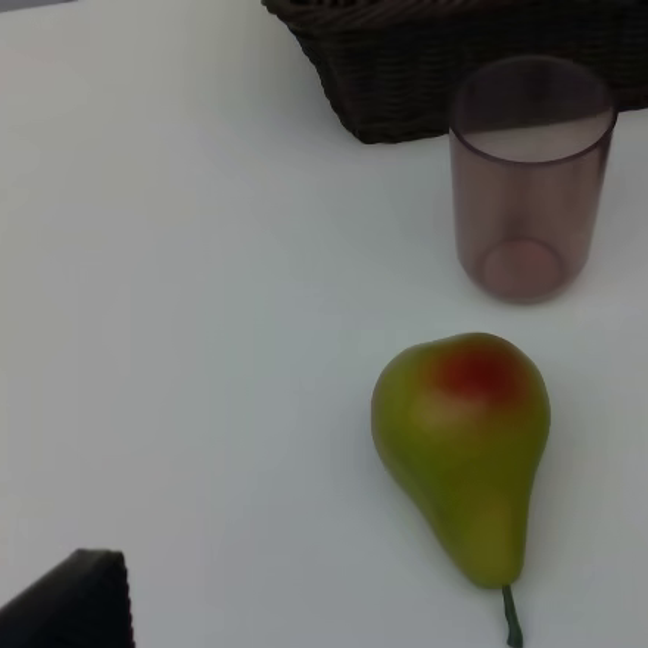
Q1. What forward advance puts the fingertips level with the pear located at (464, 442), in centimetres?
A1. 19.2 centimetres ahead.

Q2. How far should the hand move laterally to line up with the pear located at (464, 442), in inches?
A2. 1.0 inches to the right.

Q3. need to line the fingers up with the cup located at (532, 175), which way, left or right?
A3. Right, judging by the image.

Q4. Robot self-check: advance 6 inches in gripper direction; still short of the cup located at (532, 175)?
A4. Yes.

